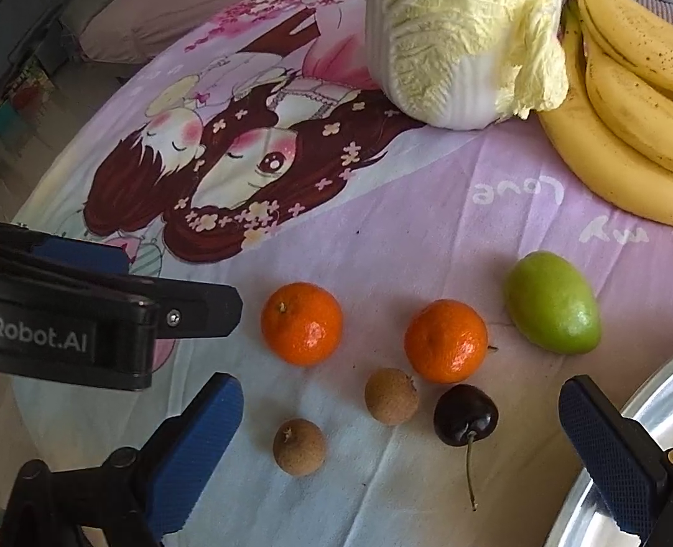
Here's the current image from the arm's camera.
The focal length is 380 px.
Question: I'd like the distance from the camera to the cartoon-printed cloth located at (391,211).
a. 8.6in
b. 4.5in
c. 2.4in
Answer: a.

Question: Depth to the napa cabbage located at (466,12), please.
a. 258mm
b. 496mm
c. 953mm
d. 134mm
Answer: d.

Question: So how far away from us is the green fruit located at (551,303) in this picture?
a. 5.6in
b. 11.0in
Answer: a.

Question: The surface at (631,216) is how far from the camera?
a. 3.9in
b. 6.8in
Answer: b.

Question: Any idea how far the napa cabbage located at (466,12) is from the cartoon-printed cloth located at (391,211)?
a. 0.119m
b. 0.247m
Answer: a.

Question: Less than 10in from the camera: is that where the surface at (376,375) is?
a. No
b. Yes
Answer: b.

